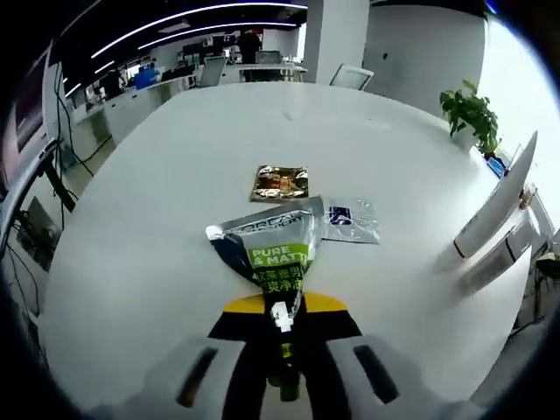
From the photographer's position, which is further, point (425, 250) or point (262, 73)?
point (262, 73)

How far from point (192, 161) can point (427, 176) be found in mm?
415

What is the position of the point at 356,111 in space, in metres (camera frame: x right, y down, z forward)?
(0.228, -0.307, 0.485)

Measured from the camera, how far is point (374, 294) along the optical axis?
0.134m

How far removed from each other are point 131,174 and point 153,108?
227.9 cm

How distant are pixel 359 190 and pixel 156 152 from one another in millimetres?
349

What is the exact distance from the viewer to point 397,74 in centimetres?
193.1

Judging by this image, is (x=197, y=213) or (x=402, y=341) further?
(x=197, y=213)

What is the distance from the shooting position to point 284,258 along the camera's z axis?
116 millimetres

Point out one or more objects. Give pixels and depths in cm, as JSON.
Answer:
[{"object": "silver sachet", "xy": [350, 219], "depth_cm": 18.9}, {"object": "gold sachet", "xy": [280, 183], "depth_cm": 22.1}, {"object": "white table", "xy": [157, 245], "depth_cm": 15.3}]

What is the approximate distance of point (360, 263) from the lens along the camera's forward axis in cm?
15.4

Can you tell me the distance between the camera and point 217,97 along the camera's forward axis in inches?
21.06

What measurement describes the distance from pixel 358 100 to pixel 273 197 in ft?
2.283

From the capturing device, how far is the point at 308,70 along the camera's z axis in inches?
89.40

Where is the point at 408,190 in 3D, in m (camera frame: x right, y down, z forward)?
(0.190, -0.030, 0.234)

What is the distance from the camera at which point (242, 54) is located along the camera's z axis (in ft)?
9.425

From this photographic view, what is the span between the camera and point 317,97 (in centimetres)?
56.4
